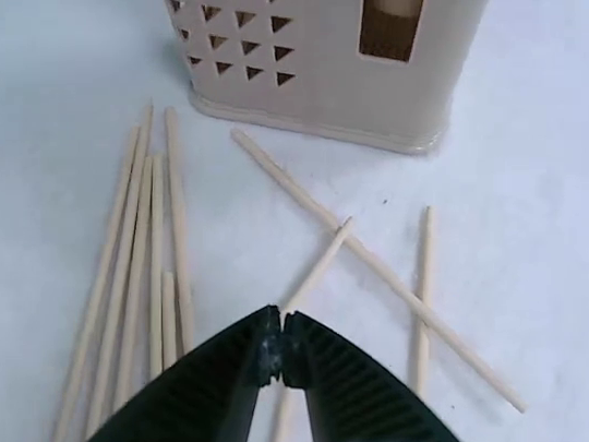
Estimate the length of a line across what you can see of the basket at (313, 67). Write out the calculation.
Real size ≈ 13.4 cm
Opposite edges: (190, 77), (458, 77)
Size in pixels = 458 - 190 = 268 px
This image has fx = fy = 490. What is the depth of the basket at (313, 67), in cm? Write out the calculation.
Distance from the camera = focal length · real size / size in pixels = 490 · 13.4 / 268 = 24.5 cm
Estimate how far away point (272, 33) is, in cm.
21.9
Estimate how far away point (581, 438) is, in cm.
20.1
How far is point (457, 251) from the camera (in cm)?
24.1
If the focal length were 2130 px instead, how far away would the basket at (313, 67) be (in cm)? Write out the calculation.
Distance from the camera = focal length · real size / size in pixels = 2130 · 13.4 / 268 = 106.5 cm
